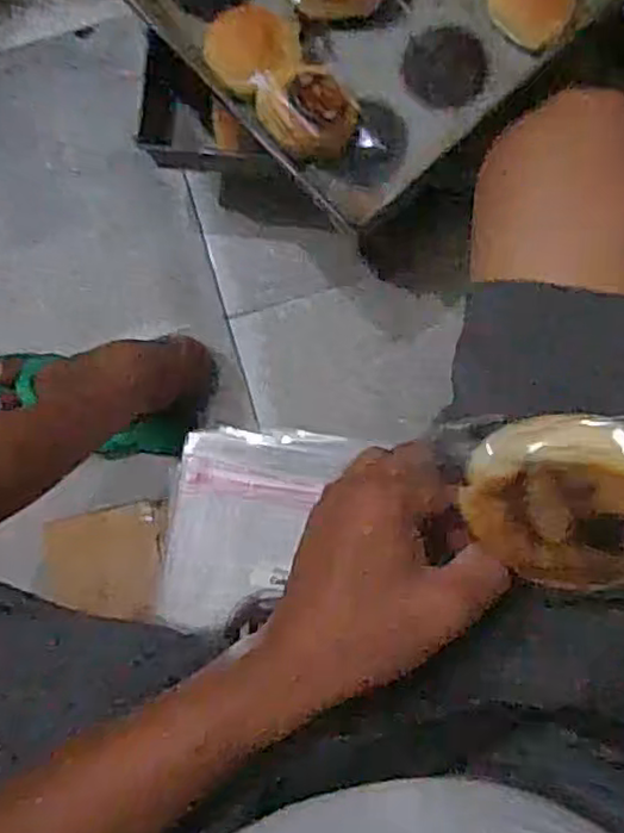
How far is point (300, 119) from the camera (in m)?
0.732
